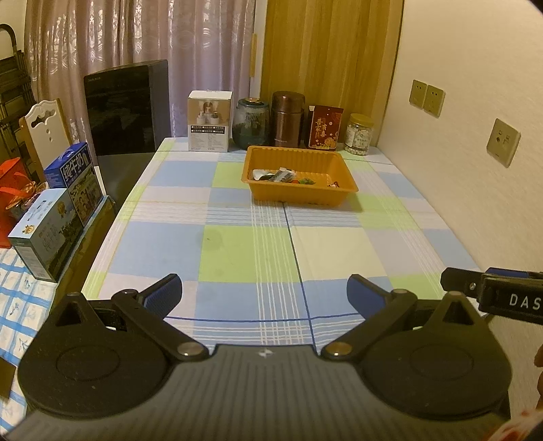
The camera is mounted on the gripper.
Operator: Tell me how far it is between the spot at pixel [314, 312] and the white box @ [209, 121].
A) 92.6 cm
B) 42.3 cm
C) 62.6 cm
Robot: C)
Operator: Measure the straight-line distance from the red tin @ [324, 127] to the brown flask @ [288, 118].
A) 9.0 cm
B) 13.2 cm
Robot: B)
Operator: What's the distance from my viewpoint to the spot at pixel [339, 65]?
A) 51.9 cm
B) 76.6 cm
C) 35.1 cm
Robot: B)
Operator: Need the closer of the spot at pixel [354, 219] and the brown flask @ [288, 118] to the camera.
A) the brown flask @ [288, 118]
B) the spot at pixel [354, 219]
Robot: B)
